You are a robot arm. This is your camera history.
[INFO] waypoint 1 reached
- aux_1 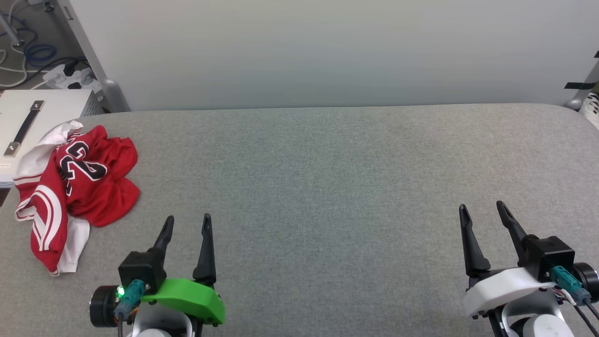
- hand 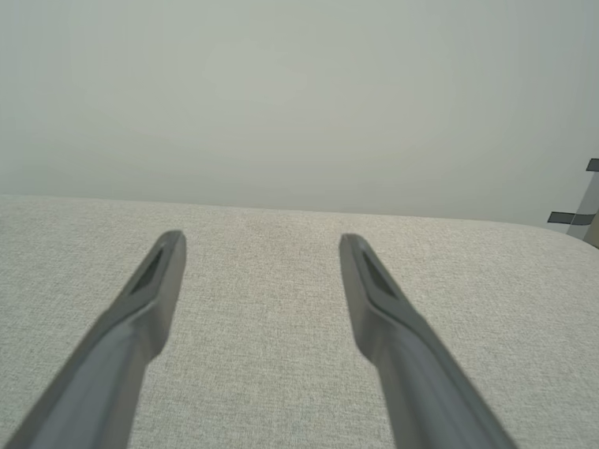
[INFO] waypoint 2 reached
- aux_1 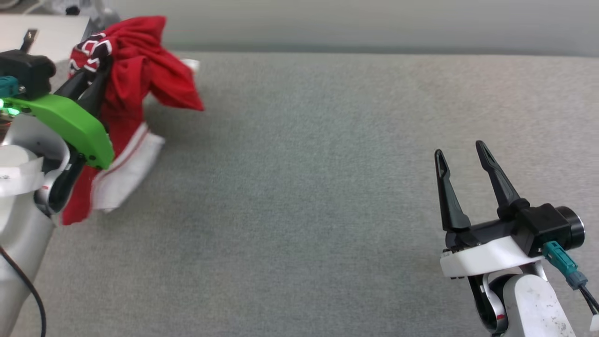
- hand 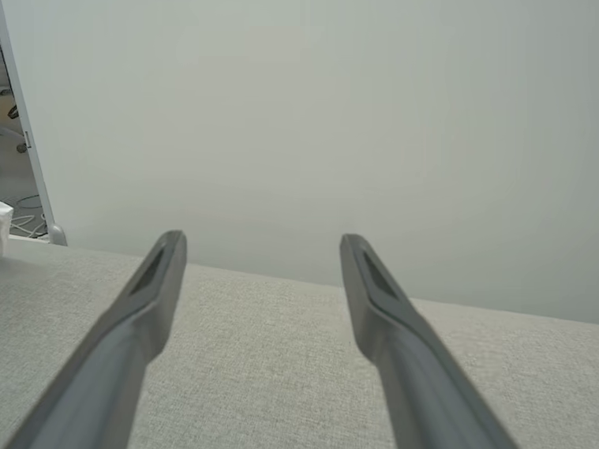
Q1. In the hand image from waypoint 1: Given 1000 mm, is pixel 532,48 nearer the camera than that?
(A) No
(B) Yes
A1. (B) Yes

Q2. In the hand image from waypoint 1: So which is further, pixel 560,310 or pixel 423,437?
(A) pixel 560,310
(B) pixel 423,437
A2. (A) pixel 560,310

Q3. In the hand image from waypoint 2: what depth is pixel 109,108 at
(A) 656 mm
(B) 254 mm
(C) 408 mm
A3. (A) 656 mm

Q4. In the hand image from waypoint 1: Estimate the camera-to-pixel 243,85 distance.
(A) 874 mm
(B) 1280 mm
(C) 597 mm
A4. (C) 597 mm

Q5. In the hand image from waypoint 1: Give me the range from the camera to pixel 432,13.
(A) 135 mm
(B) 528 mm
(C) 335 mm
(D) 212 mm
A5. (B) 528 mm

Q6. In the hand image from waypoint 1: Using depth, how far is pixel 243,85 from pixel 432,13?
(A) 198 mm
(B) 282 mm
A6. (B) 282 mm

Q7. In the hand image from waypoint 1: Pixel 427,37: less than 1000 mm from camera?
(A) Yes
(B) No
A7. (A) Yes

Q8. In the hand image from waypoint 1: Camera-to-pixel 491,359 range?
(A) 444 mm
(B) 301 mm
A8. (B) 301 mm

